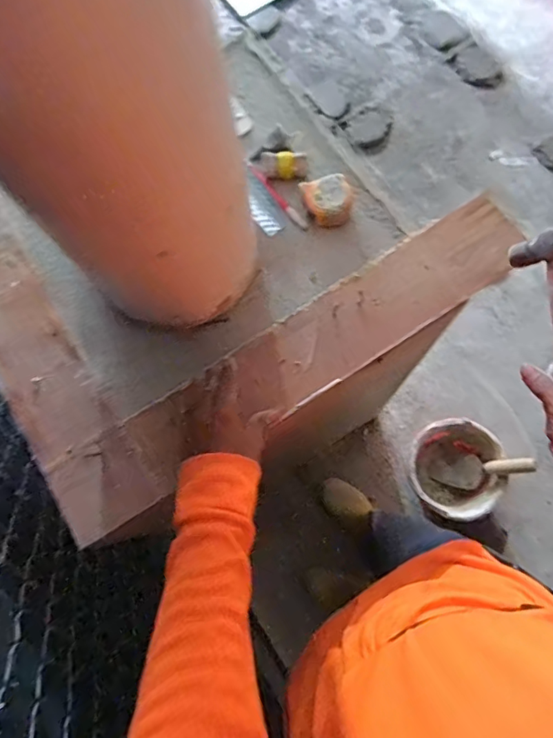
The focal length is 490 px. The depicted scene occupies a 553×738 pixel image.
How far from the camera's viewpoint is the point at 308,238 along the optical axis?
0.650m

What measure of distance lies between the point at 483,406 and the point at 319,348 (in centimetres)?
94.5

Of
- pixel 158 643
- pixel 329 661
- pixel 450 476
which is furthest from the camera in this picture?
pixel 450 476

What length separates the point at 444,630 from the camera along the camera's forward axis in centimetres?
40.6

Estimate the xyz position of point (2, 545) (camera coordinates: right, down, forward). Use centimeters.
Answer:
(-36.5, 23.6, 65.0)

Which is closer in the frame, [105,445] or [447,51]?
[105,445]

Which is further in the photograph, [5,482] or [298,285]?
[5,482]

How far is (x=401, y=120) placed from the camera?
1631mm

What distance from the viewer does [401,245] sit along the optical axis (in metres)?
0.624

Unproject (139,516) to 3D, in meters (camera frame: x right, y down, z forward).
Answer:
(-0.159, 0.171, 0.566)

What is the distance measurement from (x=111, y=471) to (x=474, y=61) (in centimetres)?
179.3

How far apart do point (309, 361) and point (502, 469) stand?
82.7cm

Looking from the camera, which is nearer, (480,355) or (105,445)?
(105,445)

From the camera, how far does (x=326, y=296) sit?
613 mm

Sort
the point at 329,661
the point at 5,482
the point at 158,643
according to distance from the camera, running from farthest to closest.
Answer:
the point at 5,482
the point at 329,661
the point at 158,643

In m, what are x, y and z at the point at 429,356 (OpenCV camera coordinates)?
(0.442, -0.035, 1.406)

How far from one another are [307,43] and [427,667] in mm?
1911

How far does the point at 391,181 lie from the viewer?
158.3cm

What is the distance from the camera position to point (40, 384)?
0.613 metres

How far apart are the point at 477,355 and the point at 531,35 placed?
1.186 m

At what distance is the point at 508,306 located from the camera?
4.752ft

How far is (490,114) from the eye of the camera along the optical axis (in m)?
1.572

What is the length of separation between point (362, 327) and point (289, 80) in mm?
1401
